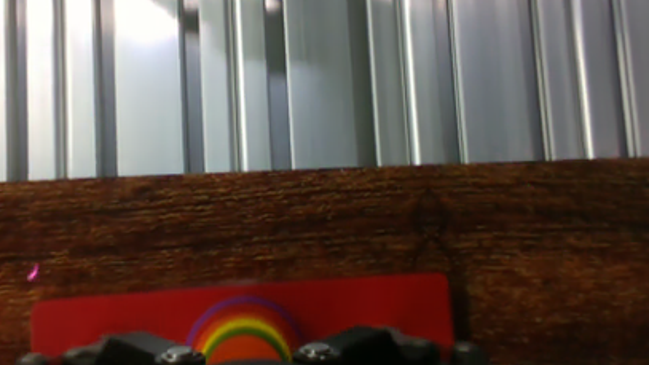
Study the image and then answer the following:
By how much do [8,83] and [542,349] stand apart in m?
0.263

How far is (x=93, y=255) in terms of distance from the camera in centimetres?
31.0

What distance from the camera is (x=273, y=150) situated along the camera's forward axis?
1.057ft

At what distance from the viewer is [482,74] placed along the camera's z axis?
1.095ft

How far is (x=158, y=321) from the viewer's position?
0.989 feet

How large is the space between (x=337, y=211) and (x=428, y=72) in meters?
0.076

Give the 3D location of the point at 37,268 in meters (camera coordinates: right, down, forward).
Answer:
(-0.125, 0.038, 0.307)

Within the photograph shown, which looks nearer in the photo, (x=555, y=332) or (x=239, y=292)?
(x=239, y=292)

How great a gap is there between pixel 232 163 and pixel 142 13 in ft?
0.263

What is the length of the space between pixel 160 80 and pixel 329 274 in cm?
11.5

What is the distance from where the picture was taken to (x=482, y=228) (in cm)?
32.9

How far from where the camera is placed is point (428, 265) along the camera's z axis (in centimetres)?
32.5

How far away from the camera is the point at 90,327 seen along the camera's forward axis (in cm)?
29.9

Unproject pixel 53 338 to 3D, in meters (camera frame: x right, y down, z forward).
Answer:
(-0.114, 0.066, 0.300)

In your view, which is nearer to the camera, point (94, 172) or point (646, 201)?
point (94, 172)

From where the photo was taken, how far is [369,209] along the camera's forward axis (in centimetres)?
32.4

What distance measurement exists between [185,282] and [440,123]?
13.4cm

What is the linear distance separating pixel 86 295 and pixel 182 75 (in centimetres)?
10.5

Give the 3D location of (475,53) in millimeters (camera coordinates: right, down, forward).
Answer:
(69, -59, 334)

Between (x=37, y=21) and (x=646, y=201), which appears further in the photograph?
(x=646, y=201)

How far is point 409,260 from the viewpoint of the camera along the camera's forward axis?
0.325m
